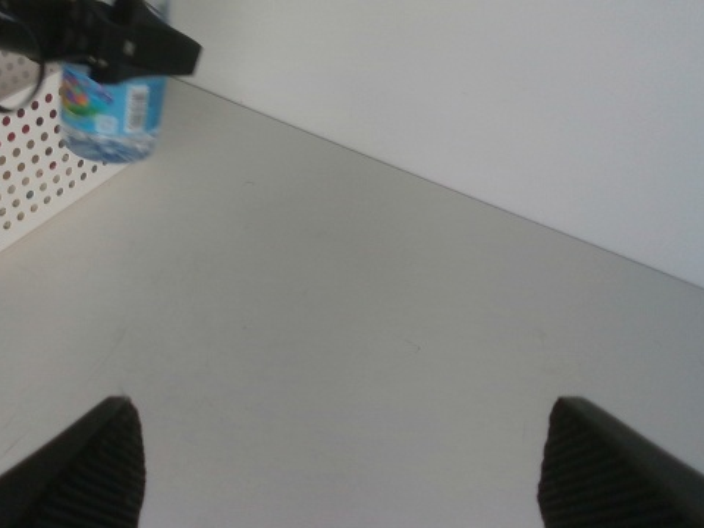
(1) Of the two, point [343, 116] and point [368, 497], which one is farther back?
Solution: point [343, 116]
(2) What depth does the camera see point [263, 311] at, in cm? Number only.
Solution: 57.8
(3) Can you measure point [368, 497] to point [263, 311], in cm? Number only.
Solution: 19.0
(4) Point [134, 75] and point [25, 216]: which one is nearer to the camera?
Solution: point [134, 75]
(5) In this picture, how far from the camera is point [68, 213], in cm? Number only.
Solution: 66.5
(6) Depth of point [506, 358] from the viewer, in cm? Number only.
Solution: 55.2
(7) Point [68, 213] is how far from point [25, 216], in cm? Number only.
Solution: 4.9
